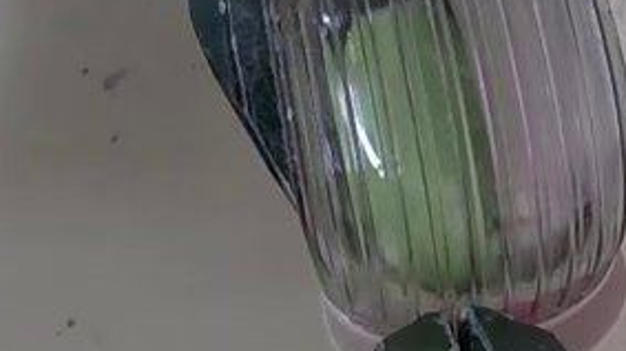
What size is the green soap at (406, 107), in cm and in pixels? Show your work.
Actual size ≈ 3.8 cm
Endpoints: (387, 6), (443, 295)
Size in pixels = √((443 - 387)² + (295 - 6)²) = 294 px
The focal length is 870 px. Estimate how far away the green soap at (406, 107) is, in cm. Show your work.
Distance = focal length × actual size / size in pixels = 870 × 3.8 / 294 = 11.2 cm
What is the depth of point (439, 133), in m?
0.110
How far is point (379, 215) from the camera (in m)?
0.114
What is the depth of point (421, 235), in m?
0.112
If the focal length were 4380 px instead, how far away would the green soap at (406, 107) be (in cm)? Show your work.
Distance = focal length × actual size / size in pixels = 4380 × 3.8 / 294 = 56.6 cm
